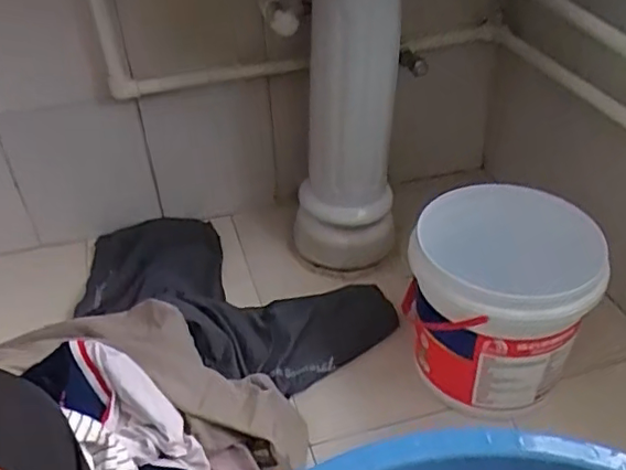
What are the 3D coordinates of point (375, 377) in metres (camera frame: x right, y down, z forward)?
(0.100, 0.229, 1.040)

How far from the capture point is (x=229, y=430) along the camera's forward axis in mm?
869

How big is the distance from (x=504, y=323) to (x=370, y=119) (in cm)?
44.4

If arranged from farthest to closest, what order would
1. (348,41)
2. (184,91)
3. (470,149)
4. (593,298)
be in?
(470,149), (184,91), (348,41), (593,298)

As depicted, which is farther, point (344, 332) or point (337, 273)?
point (337, 273)

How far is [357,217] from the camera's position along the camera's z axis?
120.9cm

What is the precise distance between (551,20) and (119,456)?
3.512ft

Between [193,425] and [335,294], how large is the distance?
396 millimetres

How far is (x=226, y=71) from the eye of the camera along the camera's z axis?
49.82 inches

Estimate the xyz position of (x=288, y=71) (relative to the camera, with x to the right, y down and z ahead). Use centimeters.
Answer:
(-4.6, -30.1, 118.9)

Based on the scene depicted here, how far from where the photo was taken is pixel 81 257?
1239 millimetres

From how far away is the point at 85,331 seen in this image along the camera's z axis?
101.3 centimetres

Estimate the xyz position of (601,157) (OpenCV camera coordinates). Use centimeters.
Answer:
(72.0, -19.4, 162.0)

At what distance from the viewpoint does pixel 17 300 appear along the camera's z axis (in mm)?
1215

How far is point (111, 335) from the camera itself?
0.990 metres

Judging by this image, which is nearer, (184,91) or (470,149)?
(184,91)

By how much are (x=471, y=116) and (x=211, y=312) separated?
2.656 feet

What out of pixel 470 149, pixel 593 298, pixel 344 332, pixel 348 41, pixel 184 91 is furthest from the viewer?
pixel 470 149

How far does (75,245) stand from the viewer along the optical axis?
4.134 feet

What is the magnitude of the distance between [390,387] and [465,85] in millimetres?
732

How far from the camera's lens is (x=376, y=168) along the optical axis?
116.8 cm

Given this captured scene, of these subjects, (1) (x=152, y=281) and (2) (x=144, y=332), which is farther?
(1) (x=152, y=281)

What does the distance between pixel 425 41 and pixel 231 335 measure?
67.2cm
